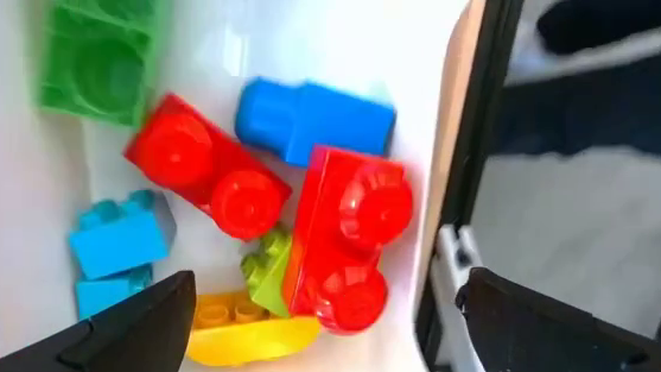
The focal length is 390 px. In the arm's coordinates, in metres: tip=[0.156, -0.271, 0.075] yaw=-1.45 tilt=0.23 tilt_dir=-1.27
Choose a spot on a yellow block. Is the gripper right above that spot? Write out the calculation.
Yellow block: at (239, 334)
Going straight down, the gripper lands at: (303, 249)
Error right in the image ~ -0.023 m
Error up in the image ~ -0.045 m
Image right, in the arm's axes = (cos(yaw), sin(yaw)) = (cos(-1.45), sin(-1.45)) = (0.121, -0.993)
Image up, in the arm's axes = (-sin(yaw), cos(yaw)) = (0.993, 0.121)
Move = error right * image right + error up * image up = -0.023 * (0.121, -0.993) + (-0.045) * (0.993, 0.121) = (-0.047, 0.017) m
Goal = tip + move = (0.156, -0.271) + (-0.047, 0.017) = (0.109, -0.254) m
Distance to move = sqrt((-0.047)**2 + 0.017**2) = 0.050 m
Lined up (within 0.02 m)? 0.050 >= 0.02, so no
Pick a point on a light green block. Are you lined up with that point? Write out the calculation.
Light green block: at (262, 265)
Going straight down, the gripper lands at: (303, 249)
Error right in the image ~ -0.010 m
Error up in the image ~ -0.018 m
Image right, in the arm's axes = (cos(yaw), sin(yaw)) = (cos(-1.45), sin(-1.45)) = (0.121, -0.993)
Image up, in the arm's axes = (-sin(yaw), cos(yaw)) = (0.993, 0.121)
Move = error right * image right + error up * image up = -0.010 * (0.121, -0.993) + (-0.018) * (0.993, 0.121) = (-0.019, 0.008) m
Goal = tip + move = (0.156, -0.271) + (-0.019, 0.008) = (0.137, -0.263) m
Distance to move = sqrt((-0.019)**2 + 0.008**2) = 0.021 m
Lined up (within 0.02 m)? 0.021 >= 0.02, so no
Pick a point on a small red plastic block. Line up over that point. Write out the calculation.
Small red plastic block: at (186, 155)
Going straight down, the gripper lands at: (303, 249)
Error right in the image ~ -0.037 m
Error up in the image ~ 0.032 m
Image right, in the arm's axes = (cos(yaw), sin(yaw)) = (cos(-1.45), sin(-1.45)) = (0.121, -0.993)
Image up, in the arm's axes = (-sin(yaw), cos(yaw)) = (0.993, 0.121)
Move = error right * image right + error up * image up = -0.037 * (0.121, -0.993) + 0.032 * (0.993, 0.121) = (0.027, 0.041) m
Goal = tip + move = (0.156, -0.271) + (0.027, 0.041) = (0.183, -0.230) m
Distance to move = sqrt(0.027**2 + 0.041**2) = 0.049 m
Lined up already (within 0.02 m)? 0.049 >= 0.02, so no
